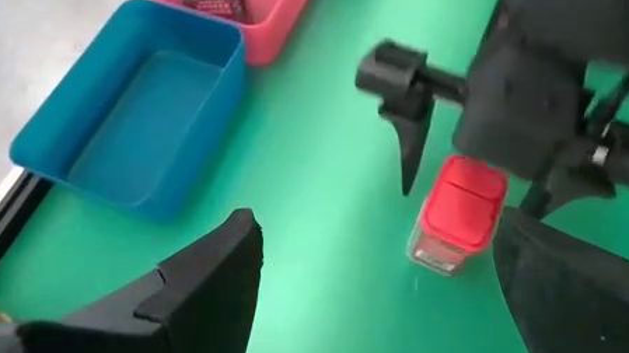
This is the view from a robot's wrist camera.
Q1. What distance is the surface at column 399, row 11 from the camera at?
A1. around 49.7 cm

Q2. Estimate depth: the surface at column 505, row 269.
A2. around 9.8 cm

Q3. Which is farther out, the surface at column 27, row 237 or the surface at column 325, row 11?
A3. the surface at column 325, row 11

Q4. Does the surface at column 121, row 121 fall at a range of less than 28 cm from the camera? Reply YES or NO.
A4. NO

Q5. How far apart are the surface at column 121, row 121 and the surface at column 399, row 11 in real space, point to point?
A5. around 31.7 cm

Q6. Depth to the surface at column 87, row 69, please.
A6. around 41.1 cm

Q7. Could you estimate how far the surface at column 341, row 191 is from the camera?
A7. around 41.2 cm

